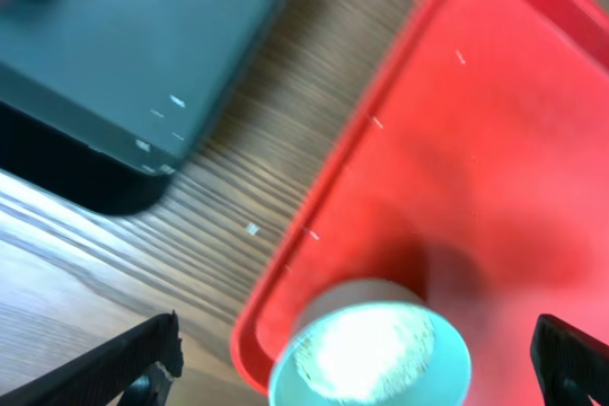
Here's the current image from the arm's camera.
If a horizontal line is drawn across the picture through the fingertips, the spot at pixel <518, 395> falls below it.
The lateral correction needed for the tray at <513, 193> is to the right.
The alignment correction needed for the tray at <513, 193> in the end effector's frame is 10.1 centimeters right and 2.5 centimeters down.
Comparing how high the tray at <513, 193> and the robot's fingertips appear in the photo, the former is higher.
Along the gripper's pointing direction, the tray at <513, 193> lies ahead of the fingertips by 14.4 centimeters.
